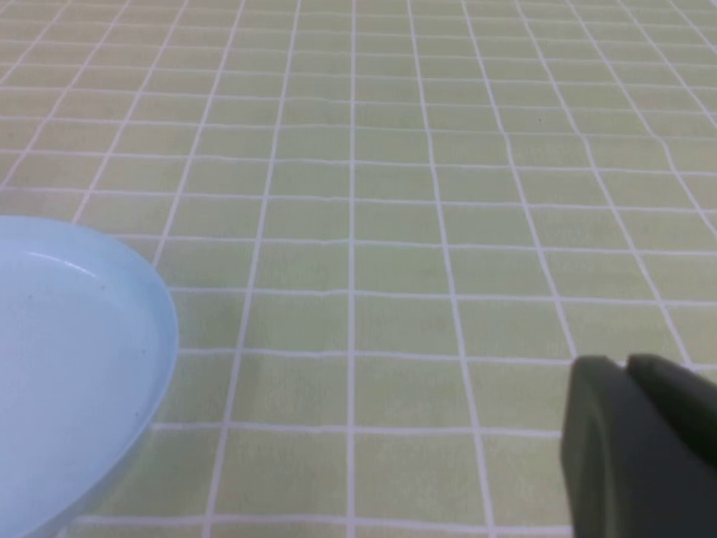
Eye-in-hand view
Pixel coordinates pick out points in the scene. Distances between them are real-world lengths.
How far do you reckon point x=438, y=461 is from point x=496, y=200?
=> Roughly 208 millimeters
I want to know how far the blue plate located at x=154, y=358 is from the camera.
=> Roughly 333 millimeters
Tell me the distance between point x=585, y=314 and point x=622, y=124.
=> Roughly 229 millimeters
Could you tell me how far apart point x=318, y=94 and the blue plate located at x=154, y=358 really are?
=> Roughly 307 millimeters
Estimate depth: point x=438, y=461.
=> Roughly 307 millimeters
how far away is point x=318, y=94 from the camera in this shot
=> Roughly 575 millimeters
